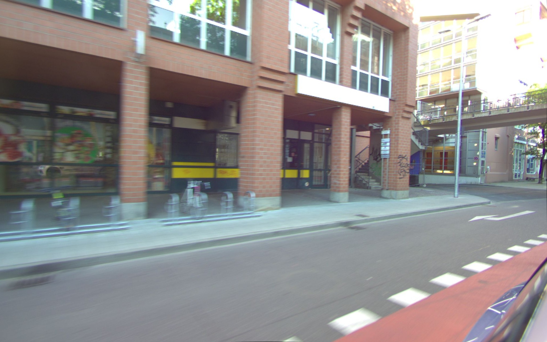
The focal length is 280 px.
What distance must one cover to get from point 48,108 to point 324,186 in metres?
12.6

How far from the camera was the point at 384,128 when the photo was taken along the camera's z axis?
13.0 meters

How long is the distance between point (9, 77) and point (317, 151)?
15129 millimetres

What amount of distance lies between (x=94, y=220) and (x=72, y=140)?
430 centimetres

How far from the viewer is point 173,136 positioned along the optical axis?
36.9ft

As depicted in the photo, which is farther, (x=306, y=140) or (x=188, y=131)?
(x=306, y=140)

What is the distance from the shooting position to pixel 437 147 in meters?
35.9

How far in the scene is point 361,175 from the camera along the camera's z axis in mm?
17085

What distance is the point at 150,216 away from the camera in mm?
7253

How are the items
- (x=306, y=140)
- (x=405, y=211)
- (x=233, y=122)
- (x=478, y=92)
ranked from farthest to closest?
(x=478, y=92)
(x=306, y=140)
(x=233, y=122)
(x=405, y=211)

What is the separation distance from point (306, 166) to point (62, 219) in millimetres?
11415

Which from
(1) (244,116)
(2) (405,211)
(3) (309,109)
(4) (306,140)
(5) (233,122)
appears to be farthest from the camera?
(4) (306,140)

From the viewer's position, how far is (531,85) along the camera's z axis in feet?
97.8

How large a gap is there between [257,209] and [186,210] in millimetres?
2094

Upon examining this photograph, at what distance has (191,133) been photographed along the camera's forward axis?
11.7 m

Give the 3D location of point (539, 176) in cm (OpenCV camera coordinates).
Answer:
(3291, 108, 3456)

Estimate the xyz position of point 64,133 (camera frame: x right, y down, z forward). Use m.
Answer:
(-6.76, -1.07, 9.30)

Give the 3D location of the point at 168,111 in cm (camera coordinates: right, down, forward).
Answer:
(-397, -213, 1112)

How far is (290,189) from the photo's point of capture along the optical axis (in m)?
14.3

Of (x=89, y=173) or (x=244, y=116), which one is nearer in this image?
(x=244, y=116)

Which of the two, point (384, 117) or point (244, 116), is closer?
point (244, 116)

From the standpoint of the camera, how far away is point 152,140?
41.9ft

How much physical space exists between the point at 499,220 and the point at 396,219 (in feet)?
10.4
